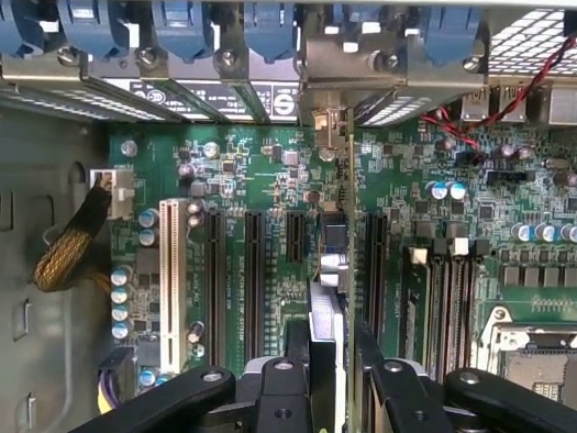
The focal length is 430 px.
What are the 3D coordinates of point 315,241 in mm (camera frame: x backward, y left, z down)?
(-222, -14, 13)

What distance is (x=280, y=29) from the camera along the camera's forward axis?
94mm

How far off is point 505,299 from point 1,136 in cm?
23.7

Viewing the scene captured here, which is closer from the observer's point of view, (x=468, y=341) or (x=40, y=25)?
(x=40, y=25)

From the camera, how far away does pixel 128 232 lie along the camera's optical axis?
0.223 meters

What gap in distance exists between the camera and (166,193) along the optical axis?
22.1cm

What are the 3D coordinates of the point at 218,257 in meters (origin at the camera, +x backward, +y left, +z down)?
(-0.221, 0.036, 0.021)

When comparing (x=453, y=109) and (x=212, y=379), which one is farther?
(x=453, y=109)

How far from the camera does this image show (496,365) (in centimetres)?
22.7

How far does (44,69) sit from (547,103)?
0.640ft

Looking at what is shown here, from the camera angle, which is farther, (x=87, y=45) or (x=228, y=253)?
(x=228, y=253)

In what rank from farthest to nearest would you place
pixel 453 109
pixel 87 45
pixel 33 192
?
pixel 453 109 → pixel 33 192 → pixel 87 45

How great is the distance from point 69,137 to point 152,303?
9.1 cm

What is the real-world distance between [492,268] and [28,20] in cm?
22.1

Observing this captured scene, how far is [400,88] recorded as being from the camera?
0.370 feet

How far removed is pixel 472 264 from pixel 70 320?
196 millimetres

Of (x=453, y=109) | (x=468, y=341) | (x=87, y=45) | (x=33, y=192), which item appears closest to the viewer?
(x=87, y=45)

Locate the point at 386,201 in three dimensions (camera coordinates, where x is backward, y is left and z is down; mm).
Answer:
(-220, -50, -8)

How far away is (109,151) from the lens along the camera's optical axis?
0.227 m

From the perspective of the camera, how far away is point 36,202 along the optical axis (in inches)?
6.81

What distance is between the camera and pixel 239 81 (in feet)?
0.373

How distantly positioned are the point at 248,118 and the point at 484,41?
0.114m

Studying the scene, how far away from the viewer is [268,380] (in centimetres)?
10.0
